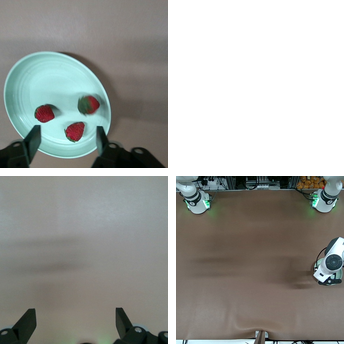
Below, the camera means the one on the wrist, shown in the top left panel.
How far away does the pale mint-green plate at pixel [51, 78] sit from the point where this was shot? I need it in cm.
23.7 centimeters
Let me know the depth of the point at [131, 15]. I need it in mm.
185 millimeters
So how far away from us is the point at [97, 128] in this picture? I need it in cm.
15.0 centimeters
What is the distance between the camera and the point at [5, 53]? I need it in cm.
25.0 centimeters
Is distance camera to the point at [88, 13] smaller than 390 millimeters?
Yes
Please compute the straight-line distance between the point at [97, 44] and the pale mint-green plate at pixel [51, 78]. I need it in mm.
97 millimeters
